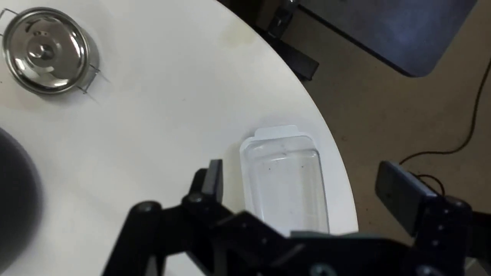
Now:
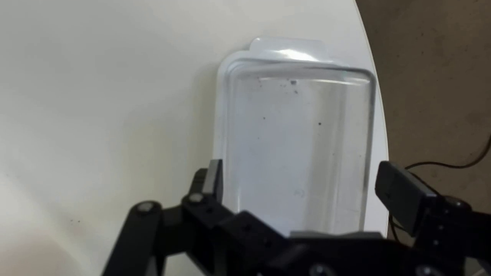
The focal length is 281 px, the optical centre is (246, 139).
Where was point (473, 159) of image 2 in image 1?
[461, 143]
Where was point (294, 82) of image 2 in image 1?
[283, 148]
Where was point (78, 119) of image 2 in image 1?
[165, 188]
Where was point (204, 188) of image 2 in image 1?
on the gripper
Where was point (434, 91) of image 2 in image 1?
[413, 91]
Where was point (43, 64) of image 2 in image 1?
[142, 162]
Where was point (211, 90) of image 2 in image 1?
[237, 159]
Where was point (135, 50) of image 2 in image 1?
[191, 145]
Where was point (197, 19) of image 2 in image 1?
[223, 123]
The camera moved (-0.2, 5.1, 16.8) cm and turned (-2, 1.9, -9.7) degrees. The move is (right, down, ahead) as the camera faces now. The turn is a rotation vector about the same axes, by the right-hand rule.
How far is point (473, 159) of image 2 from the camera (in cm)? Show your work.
Match in image 1: (461, 143)
Lens distortion: small
Without the rotation = (461, 143) rotated by (2, -1.9, 9.7) degrees = (443, 168)
Disparity in x = 443 − 473 = -30 px
Pixels from centre = 443 − 246 = 197 px
Depth = (focal length × move right − pixels from centre × move ahead) ÷ disparity = (281 × (-0.2) − 197 × 16.8) ÷ (-30) = (-56.2 − 3309.6) ÷ (-30) = -3365.8 ÷ (-30) = 112.2 cm
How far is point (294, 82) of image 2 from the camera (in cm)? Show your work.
Match in image 1: (283, 148)
Lens distortion: small
Without the rotation = (283, 148) rotated by (2, -1.9, 9.7) degrees = (272, 144)
Disparity in y = 144 − 82 = 62 px
Pixels from centre = 144 − 139 = 5 px
Depth = (focal length × move down − pixels from centre × move ahead) ÷ disparity = (281 × 5.1 − 5 × 16.8) ÷ 62 = (1433.1 − 84) ÷ 62 = 1349.1 ÷ 62 = 21.8 cm
